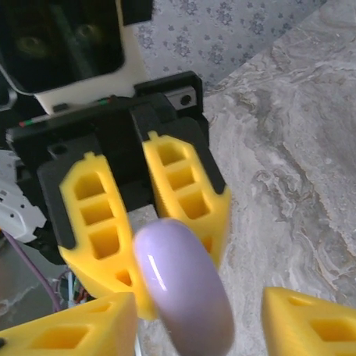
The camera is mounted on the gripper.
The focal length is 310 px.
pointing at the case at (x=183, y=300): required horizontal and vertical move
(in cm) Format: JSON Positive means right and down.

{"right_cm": -0.4, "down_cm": -0.8}

